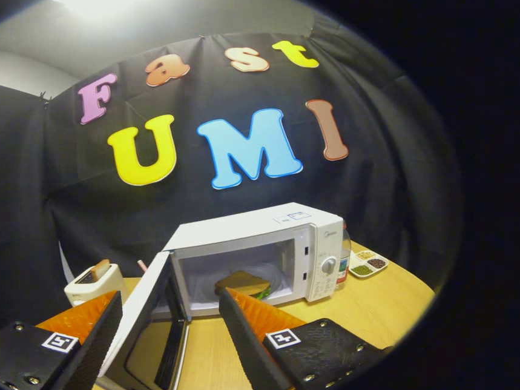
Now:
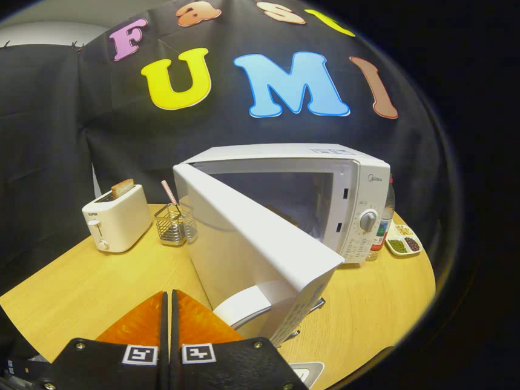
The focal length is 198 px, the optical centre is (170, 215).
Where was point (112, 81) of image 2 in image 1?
[79, 148]
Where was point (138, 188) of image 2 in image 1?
[115, 267]
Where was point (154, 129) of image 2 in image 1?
[121, 204]
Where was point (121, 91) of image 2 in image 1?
[87, 162]
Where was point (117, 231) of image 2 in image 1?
hidden
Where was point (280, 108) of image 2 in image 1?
[240, 176]
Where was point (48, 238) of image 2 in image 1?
[22, 311]
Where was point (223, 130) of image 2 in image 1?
[188, 203]
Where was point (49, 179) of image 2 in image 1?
[18, 251]
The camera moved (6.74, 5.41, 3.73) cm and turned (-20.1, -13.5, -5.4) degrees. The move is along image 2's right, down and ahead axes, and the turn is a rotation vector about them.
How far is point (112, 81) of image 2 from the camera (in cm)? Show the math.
Match in image 1: (79, 148)
Lens distortion: too large to triangulate
Depth by eye: about 72.2 cm
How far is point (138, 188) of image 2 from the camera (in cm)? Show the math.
Match in image 1: (115, 267)
Lens distortion: too large to triangulate
Depth by eye: about 63.6 cm
